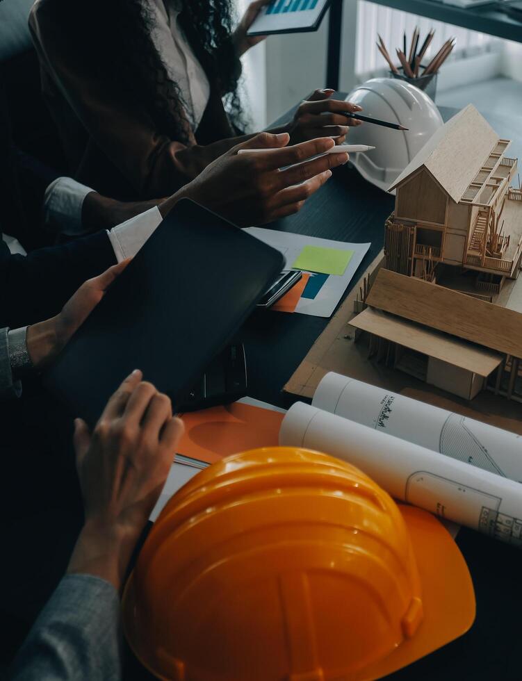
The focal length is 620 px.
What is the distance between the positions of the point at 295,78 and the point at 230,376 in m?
2.42

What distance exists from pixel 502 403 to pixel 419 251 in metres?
0.23

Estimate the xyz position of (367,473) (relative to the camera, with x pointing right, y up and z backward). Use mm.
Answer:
(109, -137, -642)

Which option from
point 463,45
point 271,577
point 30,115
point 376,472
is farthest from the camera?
point 463,45

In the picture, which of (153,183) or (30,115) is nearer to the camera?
(153,183)

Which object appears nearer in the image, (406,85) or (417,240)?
(417,240)

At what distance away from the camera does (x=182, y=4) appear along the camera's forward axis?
137 centimetres

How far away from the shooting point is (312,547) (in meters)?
0.49

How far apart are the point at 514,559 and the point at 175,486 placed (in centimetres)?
36

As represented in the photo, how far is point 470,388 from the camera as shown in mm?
766

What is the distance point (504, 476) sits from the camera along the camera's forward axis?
0.63 m

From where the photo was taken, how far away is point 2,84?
1.19m

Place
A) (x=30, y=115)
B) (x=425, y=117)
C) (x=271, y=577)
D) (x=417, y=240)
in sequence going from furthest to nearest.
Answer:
(x=30, y=115), (x=425, y=117), (x=417, y=240), (x=271, y=577)

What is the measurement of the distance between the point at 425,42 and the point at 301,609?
1.36 m

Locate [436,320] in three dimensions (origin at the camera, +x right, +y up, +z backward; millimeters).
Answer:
(220, 26, -784)

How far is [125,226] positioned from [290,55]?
2.19 metres

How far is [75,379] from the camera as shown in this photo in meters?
0.67

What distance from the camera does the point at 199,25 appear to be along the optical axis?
141cm

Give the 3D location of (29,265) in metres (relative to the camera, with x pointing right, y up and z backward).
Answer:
(-0.36, 0.12, -0.97)

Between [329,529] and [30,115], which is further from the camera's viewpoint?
[30,115]

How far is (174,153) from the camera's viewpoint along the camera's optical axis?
1.23 meters

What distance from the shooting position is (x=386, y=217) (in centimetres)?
120

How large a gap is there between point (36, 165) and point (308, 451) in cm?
108
